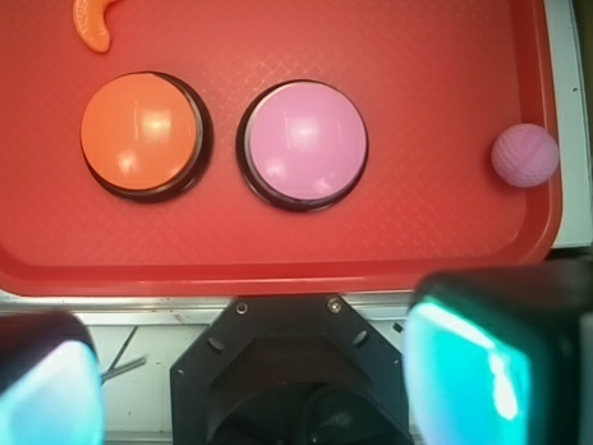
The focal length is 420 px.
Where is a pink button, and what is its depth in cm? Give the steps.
Location: (303, 145)
Edge pixels: (237, 146), (367, 146)
Size in pixels = 367 - 237 = 130 px
Physical size ~ 8.2 cm
Depth = focal length * physical size / size in pixels = 420 * 8.2 / 130 = 26.5 cm
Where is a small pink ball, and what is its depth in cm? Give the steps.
Location: (523, 156)
Edge pixels: (491, 156), (559, 156)
Size in pixels = 559 - 491 = 68 px
Physical size ~ 4.2 cm
Depth = focal length * physical size / size in pixels = 420 * 4.2 / 68 = 25.9 cm
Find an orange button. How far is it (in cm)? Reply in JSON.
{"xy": [139, 136], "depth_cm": 25.8}
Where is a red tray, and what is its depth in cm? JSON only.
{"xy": [253, 258], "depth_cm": 29.1}
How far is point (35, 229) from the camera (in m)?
0.29
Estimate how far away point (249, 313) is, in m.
0.27
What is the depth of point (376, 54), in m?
0.30
